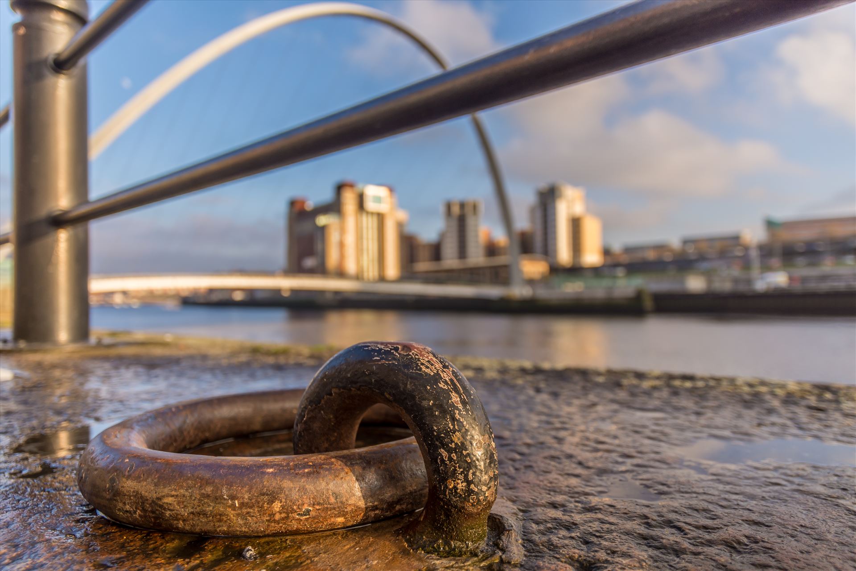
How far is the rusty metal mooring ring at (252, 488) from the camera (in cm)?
32.5
